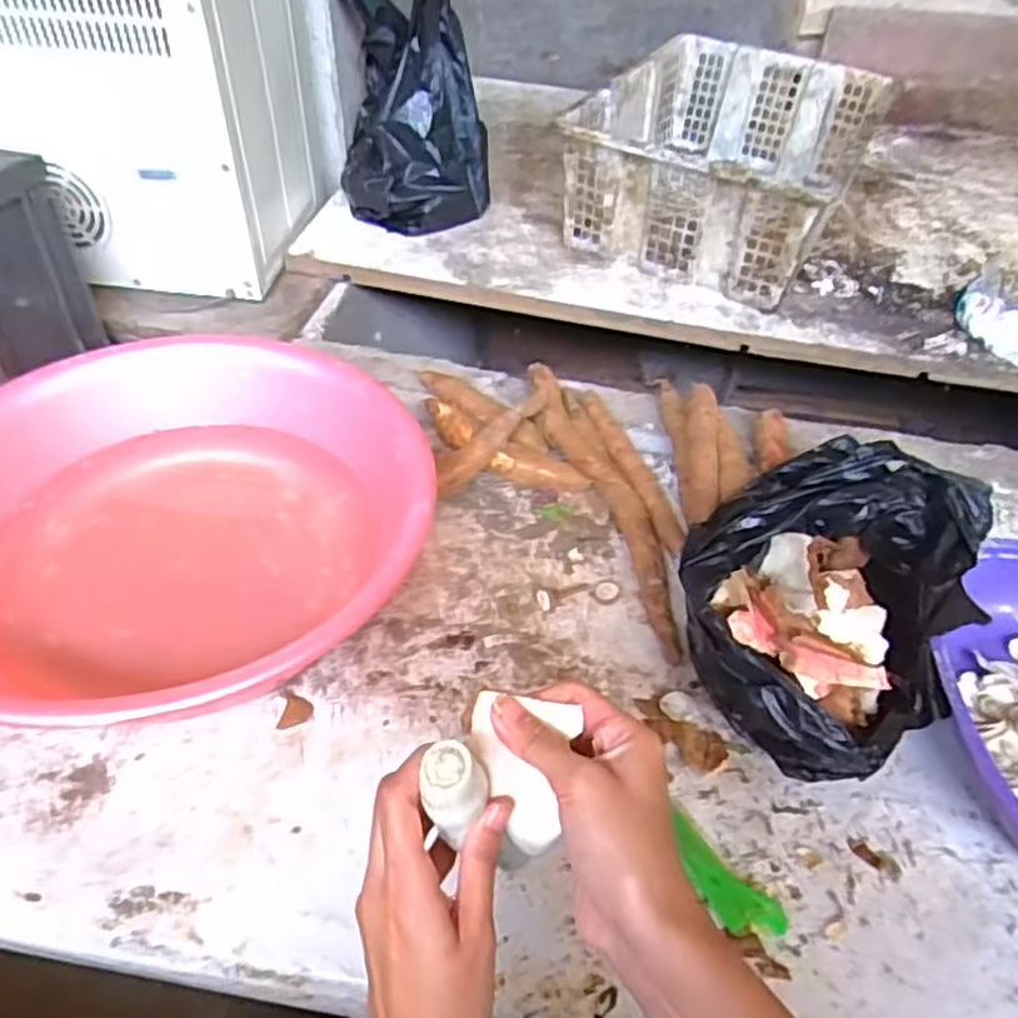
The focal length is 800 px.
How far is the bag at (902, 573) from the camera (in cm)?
63.8
